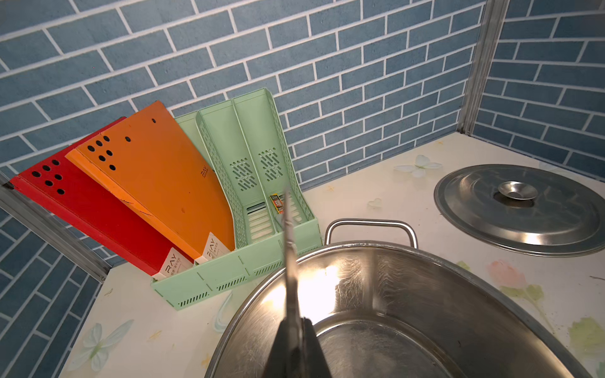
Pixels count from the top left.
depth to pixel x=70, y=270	540 millimetres
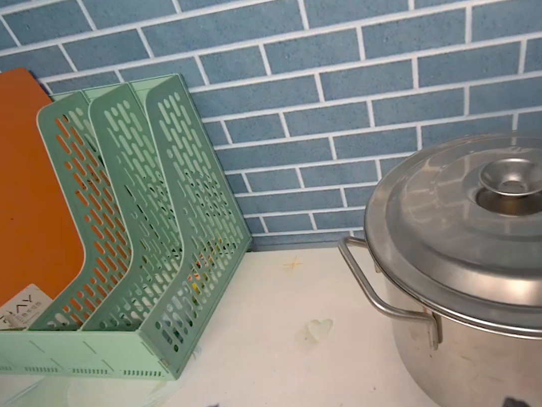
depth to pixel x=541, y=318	184 millimetres
